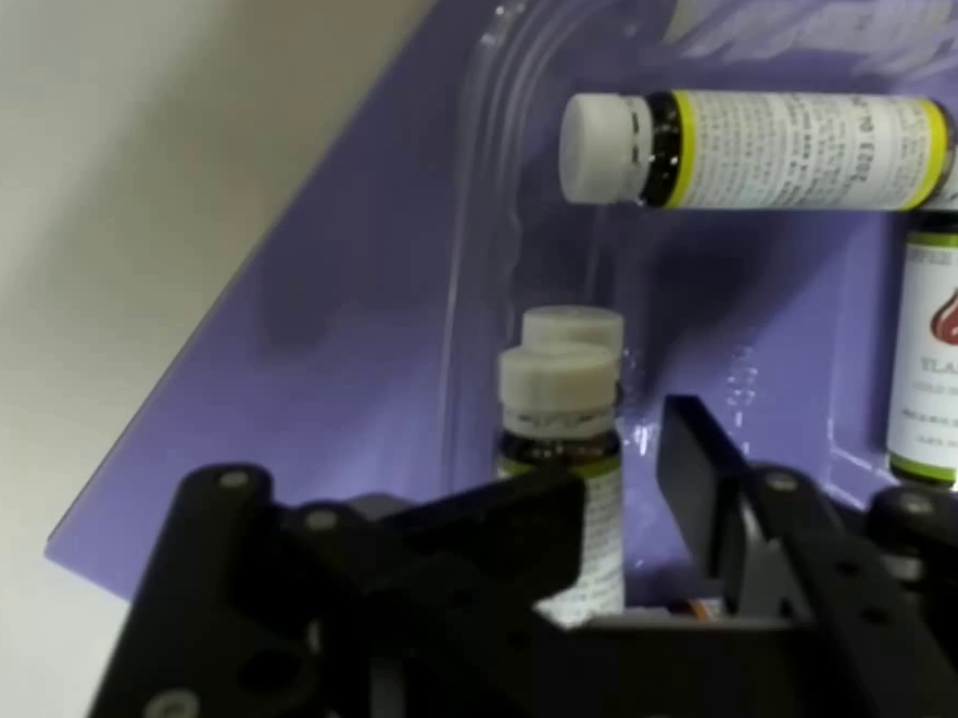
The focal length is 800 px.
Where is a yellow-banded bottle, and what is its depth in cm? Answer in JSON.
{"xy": [801, 152], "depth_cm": 16.4}
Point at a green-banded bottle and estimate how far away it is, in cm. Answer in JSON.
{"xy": [956, 357], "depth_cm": 18.4}
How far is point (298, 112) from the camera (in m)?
0.17
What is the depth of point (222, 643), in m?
0.09
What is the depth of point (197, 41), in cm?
16.4
